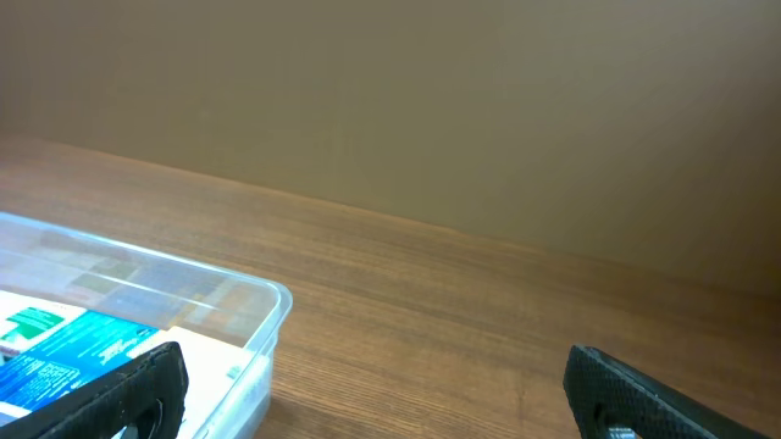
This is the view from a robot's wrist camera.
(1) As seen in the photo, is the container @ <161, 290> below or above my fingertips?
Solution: above
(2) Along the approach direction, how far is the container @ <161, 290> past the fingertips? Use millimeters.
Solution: 173mm
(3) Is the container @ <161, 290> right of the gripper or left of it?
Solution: left
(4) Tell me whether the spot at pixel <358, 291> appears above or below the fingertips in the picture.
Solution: above
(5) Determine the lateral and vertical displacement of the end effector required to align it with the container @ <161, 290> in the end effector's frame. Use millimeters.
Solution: left 170mm, then down 101mm
